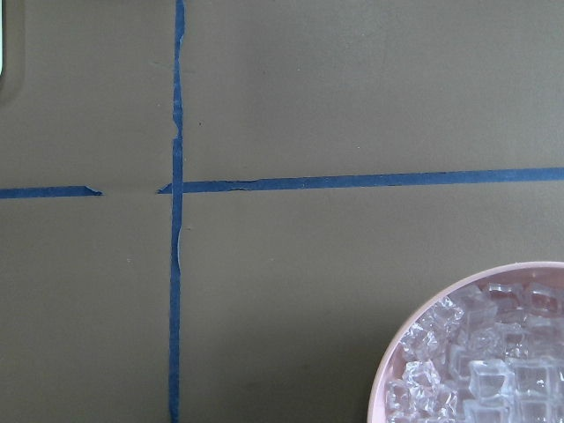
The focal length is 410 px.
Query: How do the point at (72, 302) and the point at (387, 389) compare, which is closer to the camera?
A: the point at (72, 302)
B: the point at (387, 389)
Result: B
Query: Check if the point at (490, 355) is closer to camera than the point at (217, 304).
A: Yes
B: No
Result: A
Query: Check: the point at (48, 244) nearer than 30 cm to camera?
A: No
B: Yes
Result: A
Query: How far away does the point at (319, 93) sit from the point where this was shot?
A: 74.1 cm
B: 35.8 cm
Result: B
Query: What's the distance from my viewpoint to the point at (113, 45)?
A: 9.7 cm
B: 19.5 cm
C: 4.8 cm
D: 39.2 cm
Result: D
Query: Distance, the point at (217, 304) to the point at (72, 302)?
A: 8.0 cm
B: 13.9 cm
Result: B
